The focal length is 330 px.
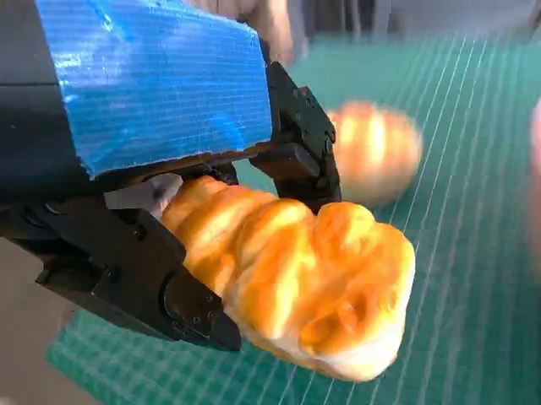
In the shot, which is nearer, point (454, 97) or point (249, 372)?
point (249, 372)

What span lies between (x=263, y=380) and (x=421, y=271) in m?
0.105

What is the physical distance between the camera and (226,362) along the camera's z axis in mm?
174

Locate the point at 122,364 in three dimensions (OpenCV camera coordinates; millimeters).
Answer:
(-83, 91, 185)

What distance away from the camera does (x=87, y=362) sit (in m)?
0.191

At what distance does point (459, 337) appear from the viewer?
0.525 ft

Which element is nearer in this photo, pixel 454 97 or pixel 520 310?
pixel 520 310

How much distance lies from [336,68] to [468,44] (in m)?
0.137

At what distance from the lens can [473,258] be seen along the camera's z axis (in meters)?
0.185

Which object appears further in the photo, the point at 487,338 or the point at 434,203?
the point at 434,203

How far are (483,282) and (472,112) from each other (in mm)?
159

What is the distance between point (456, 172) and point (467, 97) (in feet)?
0.316

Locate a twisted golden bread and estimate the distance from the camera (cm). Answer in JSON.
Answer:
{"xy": [295, 278], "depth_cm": 10.0}

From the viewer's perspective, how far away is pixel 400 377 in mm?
154

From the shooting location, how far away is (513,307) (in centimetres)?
16.4

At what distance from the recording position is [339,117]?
216 mm

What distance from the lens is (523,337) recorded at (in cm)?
15.4

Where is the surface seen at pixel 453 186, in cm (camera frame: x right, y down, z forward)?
(12.4, -1.2, 22.2)
